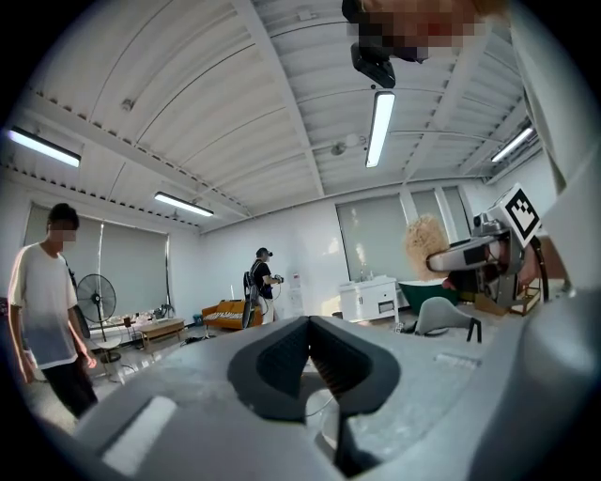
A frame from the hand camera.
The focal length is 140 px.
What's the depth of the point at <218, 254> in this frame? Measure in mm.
Approx. 3512mm.

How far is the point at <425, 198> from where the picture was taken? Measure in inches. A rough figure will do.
Approx. 98in.

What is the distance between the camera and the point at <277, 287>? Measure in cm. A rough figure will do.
Approx. 297cm.

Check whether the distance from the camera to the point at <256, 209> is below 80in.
No.

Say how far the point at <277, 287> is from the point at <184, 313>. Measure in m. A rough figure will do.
Approx. 2.57m.

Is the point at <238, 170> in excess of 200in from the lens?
No.

